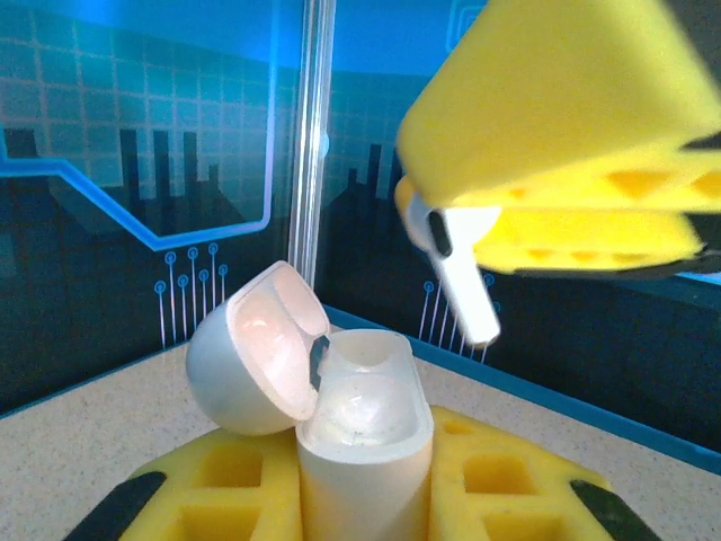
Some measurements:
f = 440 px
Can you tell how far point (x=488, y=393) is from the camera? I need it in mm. 596 mm
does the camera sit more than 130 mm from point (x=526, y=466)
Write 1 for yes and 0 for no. 0
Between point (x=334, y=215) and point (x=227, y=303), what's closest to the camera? point (x=227, y=303)
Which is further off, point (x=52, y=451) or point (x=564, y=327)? point (x=564, y=327)
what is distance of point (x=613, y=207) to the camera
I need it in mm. 65 mm
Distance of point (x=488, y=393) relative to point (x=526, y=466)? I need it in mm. 570 mm
